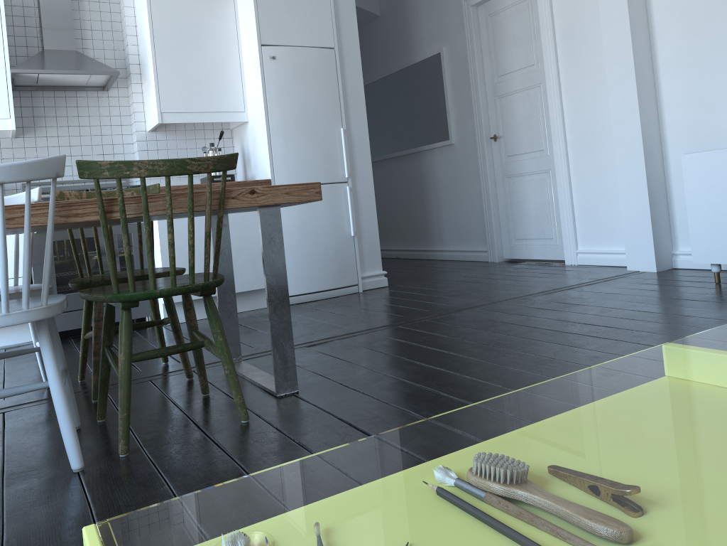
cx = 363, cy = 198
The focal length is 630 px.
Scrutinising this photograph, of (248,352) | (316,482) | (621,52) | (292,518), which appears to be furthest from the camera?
(292,518)

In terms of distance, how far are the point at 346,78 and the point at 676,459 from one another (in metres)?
6.69

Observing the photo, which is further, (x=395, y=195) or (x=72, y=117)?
(x=395, y=195)

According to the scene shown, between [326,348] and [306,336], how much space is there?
32 centimetres

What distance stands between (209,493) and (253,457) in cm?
653

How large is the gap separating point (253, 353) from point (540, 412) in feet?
17.6

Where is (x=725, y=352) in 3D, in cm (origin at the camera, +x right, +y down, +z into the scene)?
(177, 75, 305)

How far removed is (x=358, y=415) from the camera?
1871 mm

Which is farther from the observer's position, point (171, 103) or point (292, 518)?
point (292, 518)

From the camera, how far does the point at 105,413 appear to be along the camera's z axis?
6.80 feet

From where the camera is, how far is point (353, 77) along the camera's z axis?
477cm

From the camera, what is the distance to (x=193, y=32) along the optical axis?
4425 millimetres

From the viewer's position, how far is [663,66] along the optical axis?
4159 mm

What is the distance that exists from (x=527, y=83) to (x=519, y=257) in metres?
1.52

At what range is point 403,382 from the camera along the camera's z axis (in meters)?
2.17

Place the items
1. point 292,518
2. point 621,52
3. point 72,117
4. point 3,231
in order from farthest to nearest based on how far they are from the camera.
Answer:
point 292,518
point 72,117
point 621,52
point 3,231

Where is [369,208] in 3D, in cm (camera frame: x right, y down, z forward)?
(5, 8, 477)

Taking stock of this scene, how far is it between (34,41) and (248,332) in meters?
2.66

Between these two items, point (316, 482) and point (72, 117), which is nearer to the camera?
point (72, 117)

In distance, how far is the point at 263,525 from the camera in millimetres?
8415

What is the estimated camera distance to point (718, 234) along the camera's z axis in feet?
11.0

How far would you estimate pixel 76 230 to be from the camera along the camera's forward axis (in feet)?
12.6

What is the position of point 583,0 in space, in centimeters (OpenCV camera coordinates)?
(164, -148, 467)
